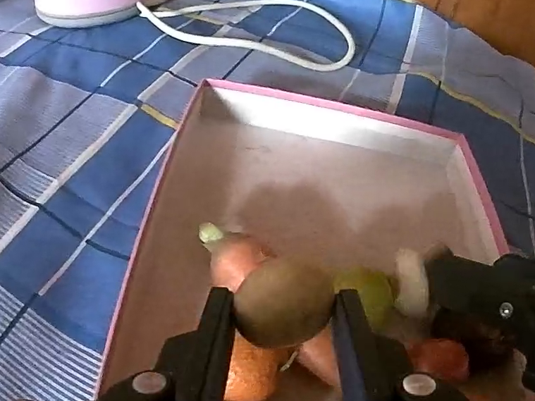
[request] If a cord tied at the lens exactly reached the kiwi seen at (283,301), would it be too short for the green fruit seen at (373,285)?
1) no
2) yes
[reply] 2)
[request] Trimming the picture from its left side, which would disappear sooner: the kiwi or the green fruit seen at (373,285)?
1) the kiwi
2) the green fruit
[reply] 1)
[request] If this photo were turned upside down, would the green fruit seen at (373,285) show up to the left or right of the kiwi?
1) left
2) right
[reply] 1)
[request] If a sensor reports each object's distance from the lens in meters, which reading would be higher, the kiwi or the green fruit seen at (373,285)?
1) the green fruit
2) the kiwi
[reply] 1)
